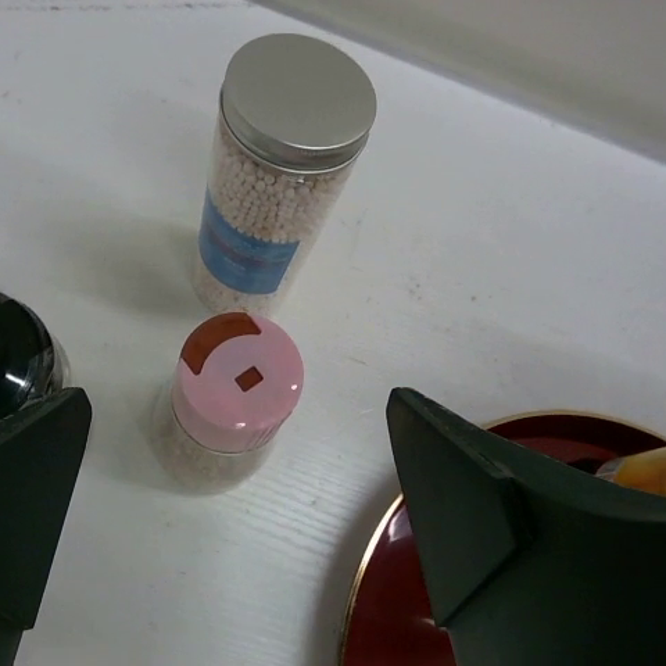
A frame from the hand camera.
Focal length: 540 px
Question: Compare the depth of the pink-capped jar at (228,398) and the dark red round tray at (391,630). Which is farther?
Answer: My answer is the dark red round tray.

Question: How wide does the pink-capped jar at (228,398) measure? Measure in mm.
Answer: Around 41 mm across.

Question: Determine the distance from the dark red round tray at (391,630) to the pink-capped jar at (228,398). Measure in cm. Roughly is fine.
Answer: I get 17 cm.

